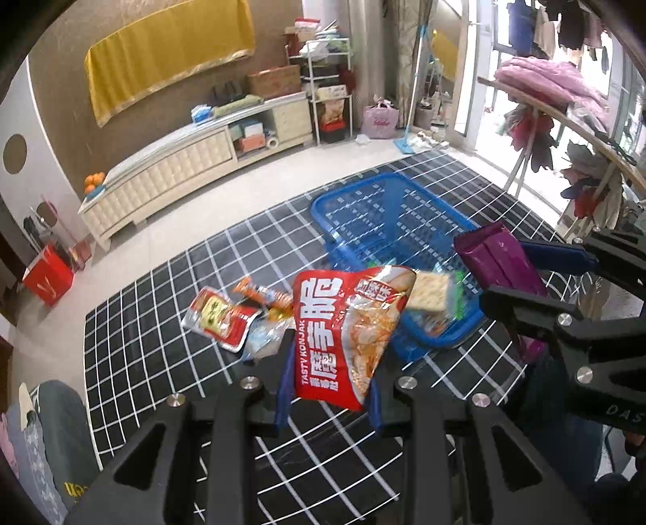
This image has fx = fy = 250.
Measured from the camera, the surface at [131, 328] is 0.37 metres away.
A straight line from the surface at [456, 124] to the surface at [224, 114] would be 1.72 metres long.
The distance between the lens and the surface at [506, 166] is 1.44 metres.
